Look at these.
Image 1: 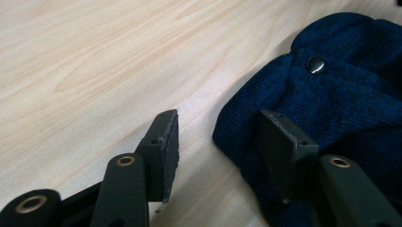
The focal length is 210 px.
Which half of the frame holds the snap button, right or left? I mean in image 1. Right.
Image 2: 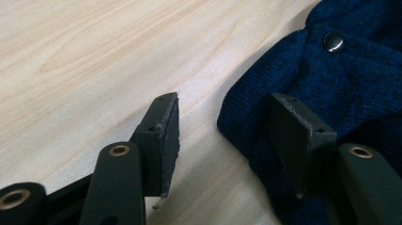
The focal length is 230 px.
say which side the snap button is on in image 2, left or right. Right.
